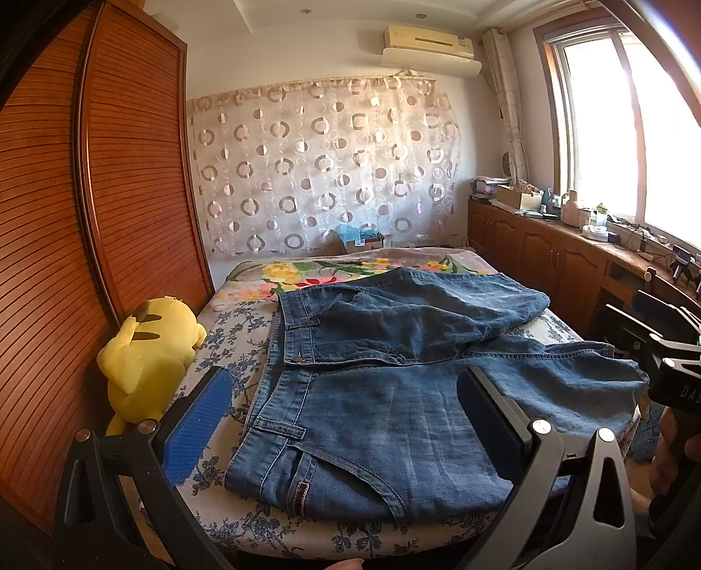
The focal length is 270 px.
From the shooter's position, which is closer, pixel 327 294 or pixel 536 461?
pixel 536 461

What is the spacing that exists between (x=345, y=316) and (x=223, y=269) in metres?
2.088

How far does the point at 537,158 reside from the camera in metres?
1.561

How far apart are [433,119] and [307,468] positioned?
245.0 cm

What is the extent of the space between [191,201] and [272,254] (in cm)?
109.5

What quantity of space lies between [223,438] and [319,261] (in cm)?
126.3

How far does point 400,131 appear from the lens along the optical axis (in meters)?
1.882

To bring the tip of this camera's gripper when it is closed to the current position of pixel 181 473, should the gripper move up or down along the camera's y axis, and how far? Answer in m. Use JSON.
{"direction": "down", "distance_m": 0.020}

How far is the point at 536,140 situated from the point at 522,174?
348 millimetres

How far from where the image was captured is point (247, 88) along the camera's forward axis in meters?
1.582

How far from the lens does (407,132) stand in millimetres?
1887

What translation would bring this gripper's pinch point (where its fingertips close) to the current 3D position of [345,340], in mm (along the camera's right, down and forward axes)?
(2, 33, 274)

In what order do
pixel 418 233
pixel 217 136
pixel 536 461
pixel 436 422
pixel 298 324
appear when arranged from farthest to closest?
pixel 418 233, pixel 217 136, pixel 298 324, pixel 436 422, pixel 536 461

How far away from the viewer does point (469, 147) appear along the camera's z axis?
1948 millimetres

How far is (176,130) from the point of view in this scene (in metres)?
0.903

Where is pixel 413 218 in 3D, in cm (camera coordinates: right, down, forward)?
(59.3, -65.8, 217.3)

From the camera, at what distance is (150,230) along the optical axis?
797 millimetres

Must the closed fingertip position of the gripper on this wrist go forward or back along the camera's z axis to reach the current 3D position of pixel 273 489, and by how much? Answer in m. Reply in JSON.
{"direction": "forward", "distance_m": 0.066}

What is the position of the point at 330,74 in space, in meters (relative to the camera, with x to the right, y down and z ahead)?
(-0.111, -1.782, 1.640)

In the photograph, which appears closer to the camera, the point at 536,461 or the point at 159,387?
the point at 536,461

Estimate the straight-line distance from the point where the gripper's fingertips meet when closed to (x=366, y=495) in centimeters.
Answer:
14.9

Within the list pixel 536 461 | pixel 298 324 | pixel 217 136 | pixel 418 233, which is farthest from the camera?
pixel 418 233

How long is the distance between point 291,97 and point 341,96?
0.401 meters

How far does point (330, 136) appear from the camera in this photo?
1867 mm

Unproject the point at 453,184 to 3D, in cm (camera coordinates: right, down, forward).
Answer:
(95.1, -96.5, 207.4)

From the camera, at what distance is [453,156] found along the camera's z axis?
197.3 cm

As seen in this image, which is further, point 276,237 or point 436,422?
point 276,237
